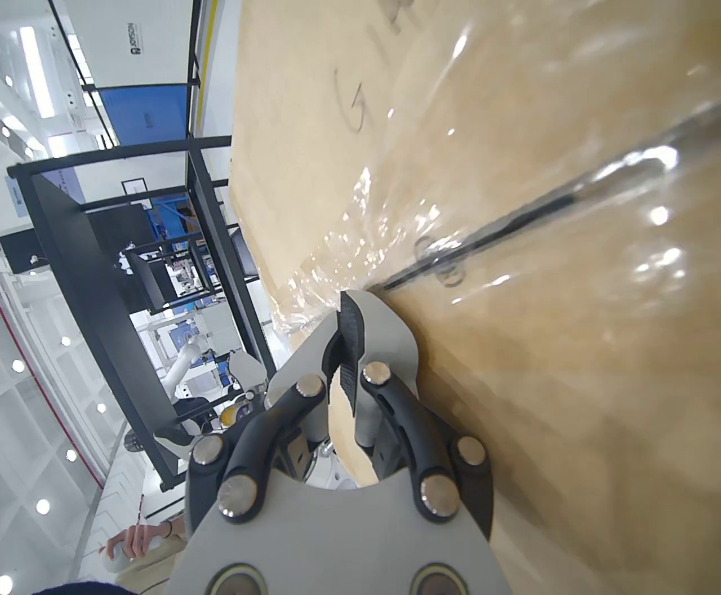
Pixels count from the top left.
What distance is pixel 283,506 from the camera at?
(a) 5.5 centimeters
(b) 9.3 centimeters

a

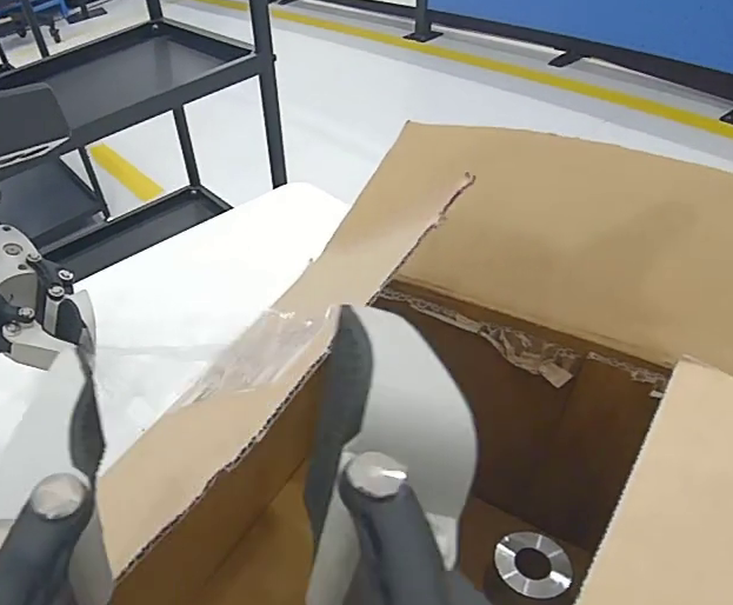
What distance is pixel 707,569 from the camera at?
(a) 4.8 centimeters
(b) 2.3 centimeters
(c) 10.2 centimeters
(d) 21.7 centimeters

d

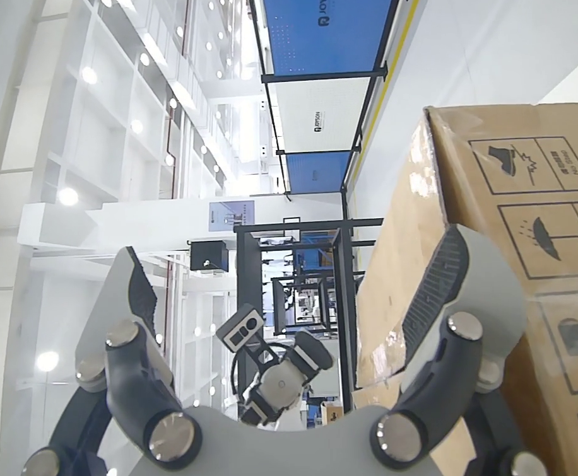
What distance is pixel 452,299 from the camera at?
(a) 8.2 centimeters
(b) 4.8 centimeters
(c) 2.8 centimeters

a

